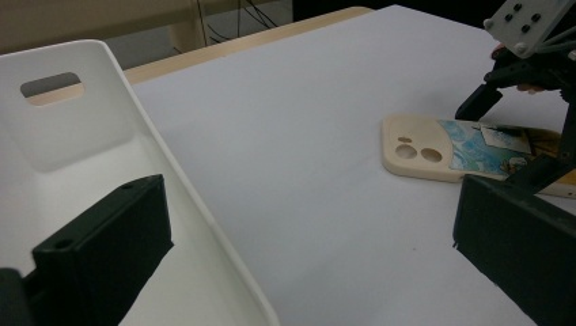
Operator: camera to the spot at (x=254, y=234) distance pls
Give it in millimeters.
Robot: 214 millimeters
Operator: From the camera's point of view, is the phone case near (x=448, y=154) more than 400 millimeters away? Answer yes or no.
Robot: No
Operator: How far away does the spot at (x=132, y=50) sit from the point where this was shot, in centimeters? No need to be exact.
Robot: 209 centimeters
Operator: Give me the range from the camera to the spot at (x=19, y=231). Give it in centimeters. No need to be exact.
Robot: 21 centimeters
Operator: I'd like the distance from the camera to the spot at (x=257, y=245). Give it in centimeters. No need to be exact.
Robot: 21 centimeters
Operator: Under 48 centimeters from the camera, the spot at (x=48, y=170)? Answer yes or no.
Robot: Yes
